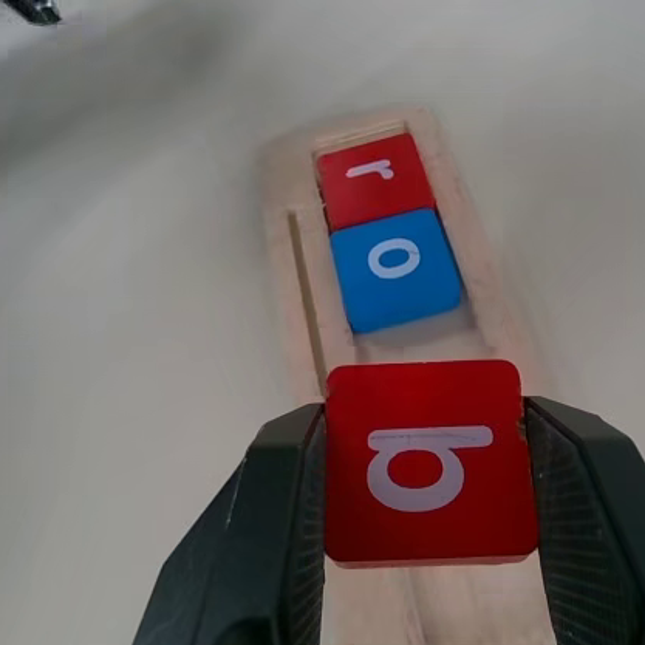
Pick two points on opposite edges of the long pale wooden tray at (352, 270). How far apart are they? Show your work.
Physical size ≈ 6.5 cm
Opposite edges: (277, 284), (487, 246)
Size in pixels = √((487 - 277)² + (284 - 246)²) = 213 px
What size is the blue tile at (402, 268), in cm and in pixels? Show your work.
Physical size ≈ 3.2 cm
Opposite edges: (340, 285), (451, 255)
Size in pixels = √((451 - 340)² + (285 - 255)²) = 115 px
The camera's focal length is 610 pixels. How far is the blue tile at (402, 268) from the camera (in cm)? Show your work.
Distance from the camera = focal length × physical size / size in pixels = 610 × 3.2 / 115 = 17.0 cm
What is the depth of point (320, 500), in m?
0.09
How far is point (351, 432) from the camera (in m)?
0.10
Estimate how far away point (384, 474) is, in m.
0.10
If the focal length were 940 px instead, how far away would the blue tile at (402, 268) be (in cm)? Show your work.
Distance from the camera = focal length × physical size / size in pixels = 940 × 3.2 / 115 = 26.2 cm
